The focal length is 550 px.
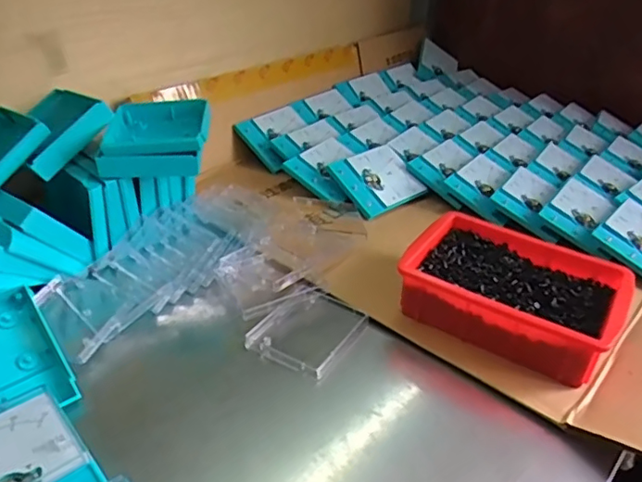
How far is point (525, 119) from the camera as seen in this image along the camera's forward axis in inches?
36.47

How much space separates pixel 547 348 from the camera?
1.547 ft

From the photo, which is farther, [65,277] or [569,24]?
[569,24]

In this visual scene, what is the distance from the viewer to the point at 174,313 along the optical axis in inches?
22.60

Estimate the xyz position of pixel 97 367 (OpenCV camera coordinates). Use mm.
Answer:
(-205, 116, 517)

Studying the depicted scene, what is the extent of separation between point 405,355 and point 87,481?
283mm

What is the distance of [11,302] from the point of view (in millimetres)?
495

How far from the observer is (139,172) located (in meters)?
0.607

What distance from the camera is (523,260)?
1.875 ft

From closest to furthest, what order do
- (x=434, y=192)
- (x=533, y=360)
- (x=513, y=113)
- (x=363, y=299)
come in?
(x=533, y=360), (x=363, y=299), (x=434, y=192), (x=513, y=113)

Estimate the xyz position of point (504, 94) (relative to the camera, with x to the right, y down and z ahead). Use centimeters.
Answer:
(34.6, -27.6, 102.0)

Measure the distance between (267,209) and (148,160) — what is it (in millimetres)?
144

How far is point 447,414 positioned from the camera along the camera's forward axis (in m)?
0.466

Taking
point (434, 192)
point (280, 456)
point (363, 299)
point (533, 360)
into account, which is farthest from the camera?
point (434, 192)

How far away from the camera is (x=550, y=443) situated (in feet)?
1.461

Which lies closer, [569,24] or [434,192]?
[434,192]

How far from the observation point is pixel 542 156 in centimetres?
78.6

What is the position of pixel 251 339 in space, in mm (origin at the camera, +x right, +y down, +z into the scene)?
(-67, 96, 537)

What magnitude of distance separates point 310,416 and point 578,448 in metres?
0.222

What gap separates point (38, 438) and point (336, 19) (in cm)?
80.7

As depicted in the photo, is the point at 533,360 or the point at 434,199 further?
the point at 434,199

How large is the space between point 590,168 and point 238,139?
20.28 inches

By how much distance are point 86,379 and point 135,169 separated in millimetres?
224
